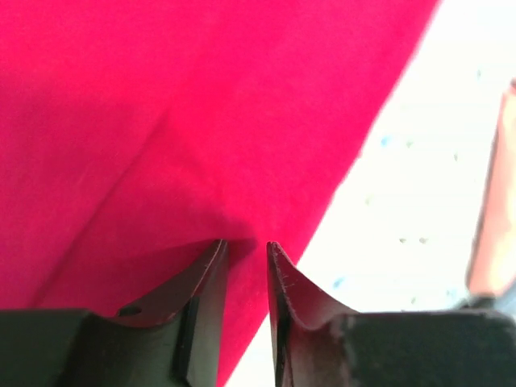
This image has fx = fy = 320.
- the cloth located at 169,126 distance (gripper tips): 2.5 inches
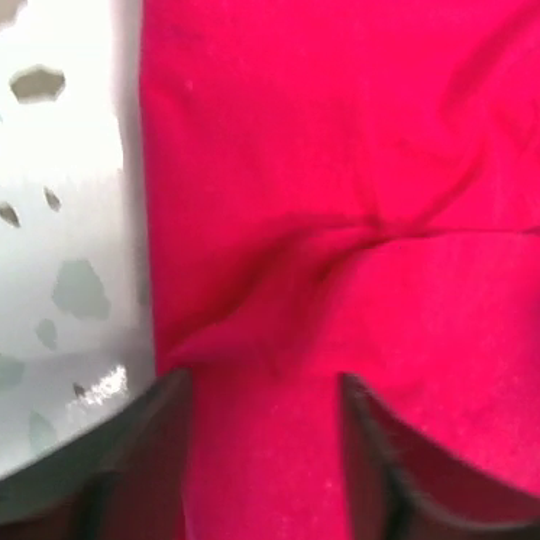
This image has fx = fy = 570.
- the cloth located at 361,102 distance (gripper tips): 4.3 inches
